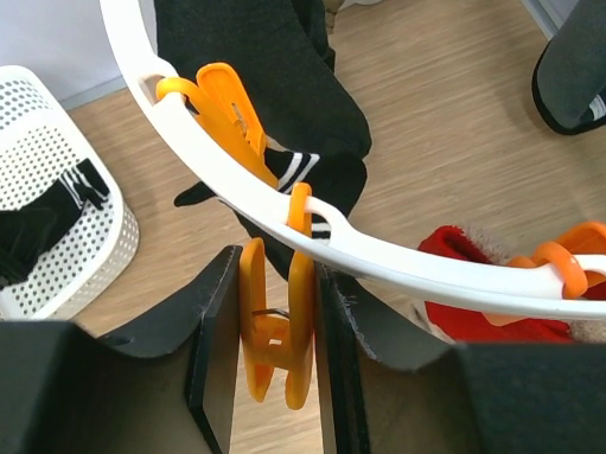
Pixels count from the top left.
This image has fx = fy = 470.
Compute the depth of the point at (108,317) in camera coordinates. It's about 54.1 centimeters away.
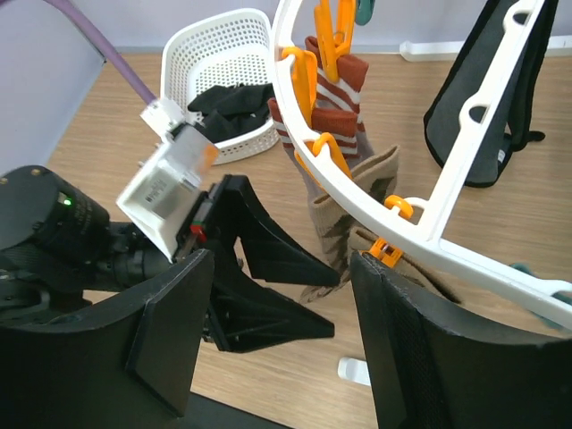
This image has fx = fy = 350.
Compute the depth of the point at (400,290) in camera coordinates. It's about 9.7 centimeters away.
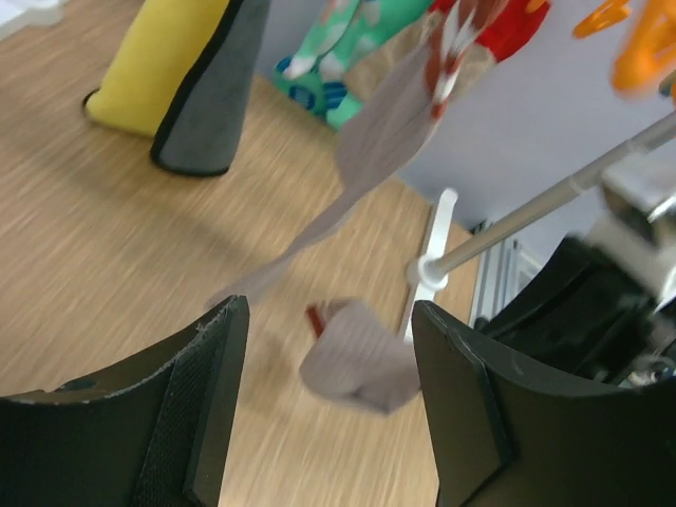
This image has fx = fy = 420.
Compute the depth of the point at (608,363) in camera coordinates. It's about 23.0 centimeters away.
